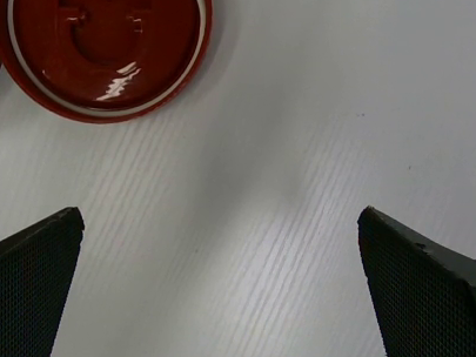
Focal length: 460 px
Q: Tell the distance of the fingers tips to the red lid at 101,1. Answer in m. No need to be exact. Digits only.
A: 0.15
